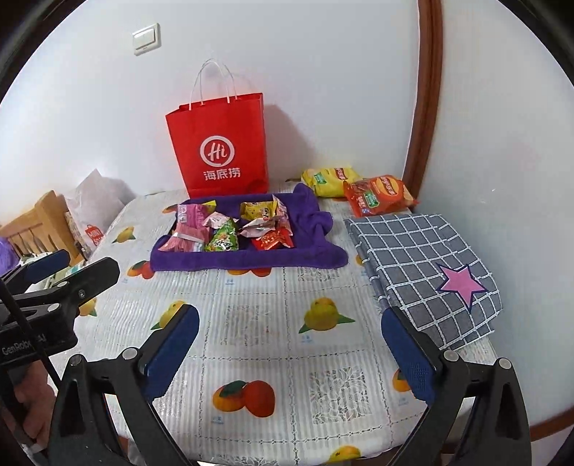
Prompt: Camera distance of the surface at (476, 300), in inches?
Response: 10.9 in.

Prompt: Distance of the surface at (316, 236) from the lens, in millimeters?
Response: 434 mm.

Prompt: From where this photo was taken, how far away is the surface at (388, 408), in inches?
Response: 7.9 in.

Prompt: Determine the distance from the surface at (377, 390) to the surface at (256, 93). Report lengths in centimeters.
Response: 68.1 cm.

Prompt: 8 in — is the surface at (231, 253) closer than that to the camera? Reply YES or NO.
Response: NO.

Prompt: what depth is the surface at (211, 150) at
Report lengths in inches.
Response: 19.3 in.

